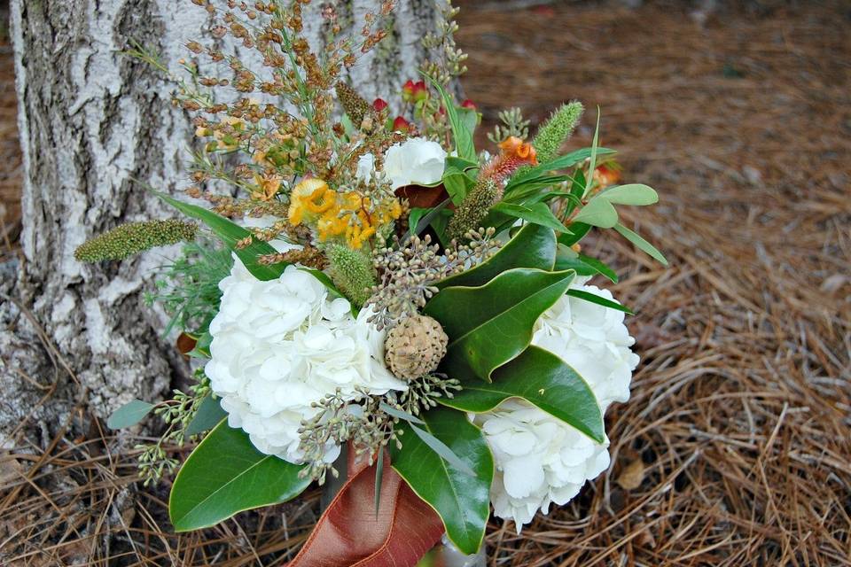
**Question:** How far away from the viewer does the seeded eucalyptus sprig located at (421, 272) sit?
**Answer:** Seen from the camera, the seeded eucalyptus sprig located at (421, 272) lies at a depth of 80.1 centimetres.

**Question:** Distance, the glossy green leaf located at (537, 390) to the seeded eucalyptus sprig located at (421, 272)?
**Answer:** The real-world distance between the glossy green leaf located at (537, 390) and the seeded eucalyptus sprig located at (421, 272) is approximately 11.9 centimetres.

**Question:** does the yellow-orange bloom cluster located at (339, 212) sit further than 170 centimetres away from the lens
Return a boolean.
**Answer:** False

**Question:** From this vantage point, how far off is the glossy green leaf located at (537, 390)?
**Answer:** From the viewpoint of this photo, the glossy green leaf located at (537, 390) is 78.2 centimetres away.

